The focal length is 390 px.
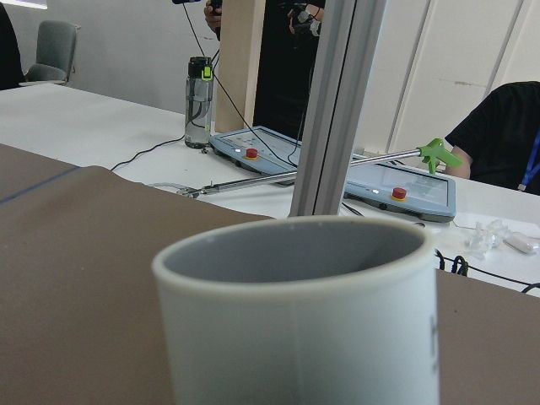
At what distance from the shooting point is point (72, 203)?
0.544 metres

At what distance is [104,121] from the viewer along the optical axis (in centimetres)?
117.5

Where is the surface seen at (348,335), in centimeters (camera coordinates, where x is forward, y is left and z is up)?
(11.1, -2.2, -3.8)

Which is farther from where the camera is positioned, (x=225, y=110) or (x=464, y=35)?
(x=464, y=35)

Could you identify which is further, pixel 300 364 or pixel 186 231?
pixel 186 231

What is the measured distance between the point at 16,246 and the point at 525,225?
987 millimetres

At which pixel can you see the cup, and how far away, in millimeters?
(295, 313), 109 millimeters

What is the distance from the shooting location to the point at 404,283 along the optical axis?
0.115m

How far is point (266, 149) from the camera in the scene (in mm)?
1035

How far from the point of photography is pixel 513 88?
4.420 feet

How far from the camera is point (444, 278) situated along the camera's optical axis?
495 millimetres

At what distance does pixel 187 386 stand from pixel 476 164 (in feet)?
4.954

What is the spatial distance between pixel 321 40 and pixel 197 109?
0.654 m

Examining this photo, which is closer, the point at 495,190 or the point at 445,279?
the point at 445,279

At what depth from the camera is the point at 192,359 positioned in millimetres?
121

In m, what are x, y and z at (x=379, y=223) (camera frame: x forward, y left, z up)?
(0.170, -0.047, -0.010)

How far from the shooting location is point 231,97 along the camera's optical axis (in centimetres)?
115.5

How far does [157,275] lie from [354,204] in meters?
0.778
